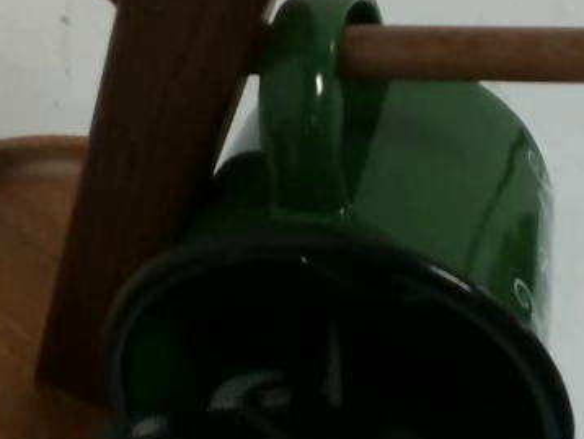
### Who's closer to the camera, the mug at 429,178 or the spot at 59,354?
mug at 429,178

### Please tell me the depth of the peg at 477,54 as seen from the camera. I need it in cm. Digits only.
16

### distance camera the post at 190,88
I need it in cm. Digits only.
17

### Find the distance between the spot at 152,87 and the camera. I need it in cm. Digits only.
17

### From where the camera is, is the spot at 84,242 the more distant one compared to the spot at 553,183?
No.

### Please tell me the depth of the spot at 61,214 as seen from the camera. I need it in cm. Digits only.
29

### Give me the direct distance from the mug at 429,178 to the peg at 477,54. I need it in cm. Digits only.
3

